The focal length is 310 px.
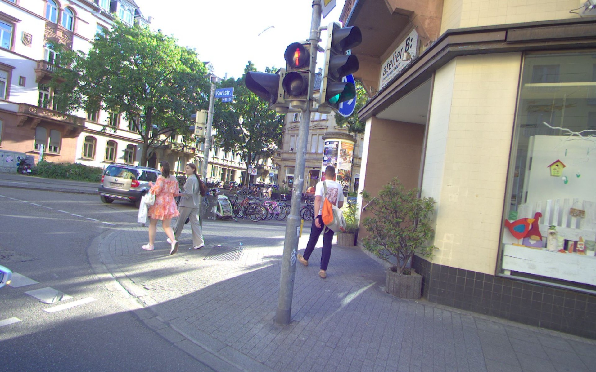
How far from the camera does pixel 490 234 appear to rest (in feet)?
12.8

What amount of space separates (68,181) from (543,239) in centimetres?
2873

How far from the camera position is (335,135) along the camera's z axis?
14.1m

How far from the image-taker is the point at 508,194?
3.74 metres

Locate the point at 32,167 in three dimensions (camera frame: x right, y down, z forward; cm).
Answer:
(-2190, -209, 2515)

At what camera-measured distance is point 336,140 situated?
14.1 meters

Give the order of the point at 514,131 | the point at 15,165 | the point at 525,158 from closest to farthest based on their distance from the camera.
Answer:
the point at 514,131, the point at 525,158, the point at 15,165

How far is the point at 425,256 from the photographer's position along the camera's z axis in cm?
435

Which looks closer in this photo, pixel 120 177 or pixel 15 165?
pixel 120 177

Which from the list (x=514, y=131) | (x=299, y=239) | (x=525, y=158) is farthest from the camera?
(x=299, y=239)

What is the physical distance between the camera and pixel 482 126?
3.98m

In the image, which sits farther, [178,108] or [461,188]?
[178,108]

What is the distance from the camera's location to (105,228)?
25.5ft

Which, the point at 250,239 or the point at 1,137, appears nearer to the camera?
the point at 250,239

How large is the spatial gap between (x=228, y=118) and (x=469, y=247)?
30.5m

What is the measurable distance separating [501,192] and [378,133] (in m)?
3.94

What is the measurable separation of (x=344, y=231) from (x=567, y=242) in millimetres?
2817

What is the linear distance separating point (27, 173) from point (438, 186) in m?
28.7

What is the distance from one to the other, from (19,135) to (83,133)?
5569 millimetres

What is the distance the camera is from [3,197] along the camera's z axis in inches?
419

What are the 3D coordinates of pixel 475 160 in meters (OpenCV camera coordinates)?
(2.30, -0.43, 3.99)

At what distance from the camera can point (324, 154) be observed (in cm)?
3396

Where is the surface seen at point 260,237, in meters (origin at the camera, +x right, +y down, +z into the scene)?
(-1.04, 1.13, 8.27)
